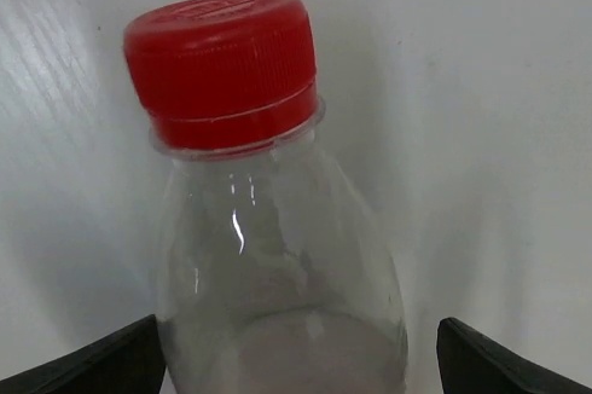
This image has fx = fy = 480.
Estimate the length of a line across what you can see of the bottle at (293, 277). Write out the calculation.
Real span ≈ 7.0 cm
Edge pixels: (159, 295), (392, 265)
Span in pixels = √((392 - 159)² + (295 - 265)²) = 235 px
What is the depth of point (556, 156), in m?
0.14
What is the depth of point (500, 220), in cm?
15.2
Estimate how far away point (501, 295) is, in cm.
17.3
